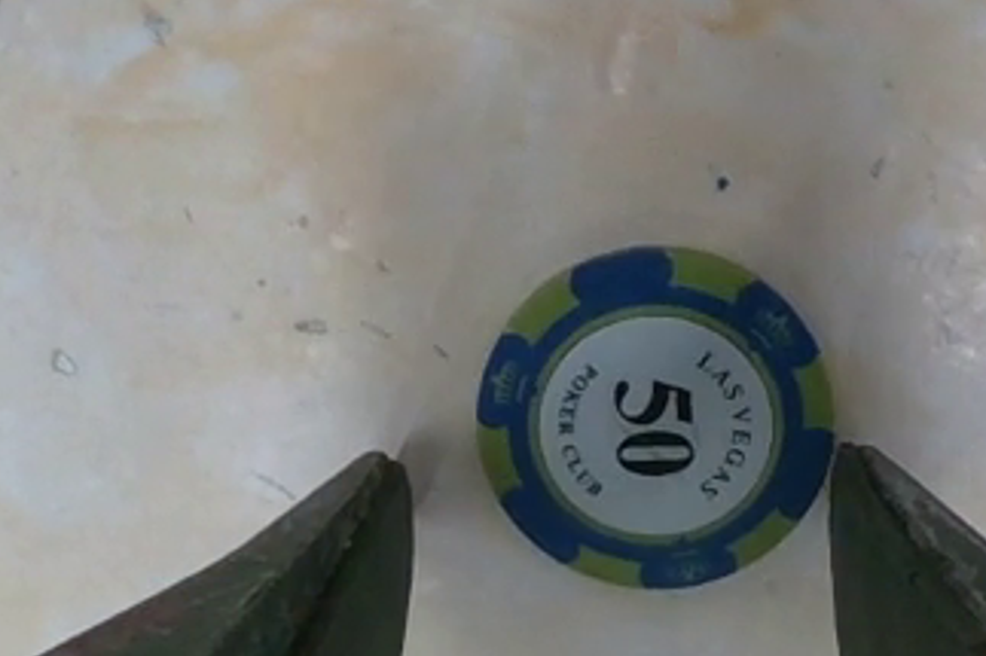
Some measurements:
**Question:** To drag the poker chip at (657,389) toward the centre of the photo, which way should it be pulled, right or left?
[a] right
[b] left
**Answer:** [b] left

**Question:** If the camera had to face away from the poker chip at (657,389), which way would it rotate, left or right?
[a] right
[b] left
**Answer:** [b] left

